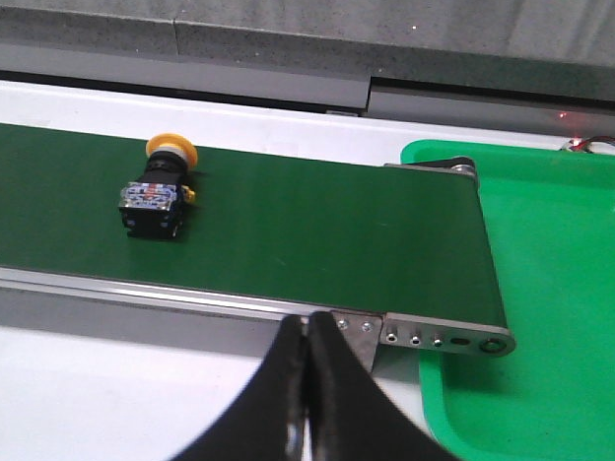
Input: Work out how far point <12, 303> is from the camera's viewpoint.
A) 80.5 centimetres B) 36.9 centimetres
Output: B
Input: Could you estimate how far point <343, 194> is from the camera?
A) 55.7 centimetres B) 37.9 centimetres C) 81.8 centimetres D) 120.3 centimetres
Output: B
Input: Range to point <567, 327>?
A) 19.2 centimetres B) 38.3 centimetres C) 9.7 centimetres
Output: B
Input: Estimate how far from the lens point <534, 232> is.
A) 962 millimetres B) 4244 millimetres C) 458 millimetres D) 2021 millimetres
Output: C
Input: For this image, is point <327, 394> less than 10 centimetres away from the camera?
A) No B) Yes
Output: B
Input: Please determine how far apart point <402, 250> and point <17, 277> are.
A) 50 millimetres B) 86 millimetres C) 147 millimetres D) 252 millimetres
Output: D
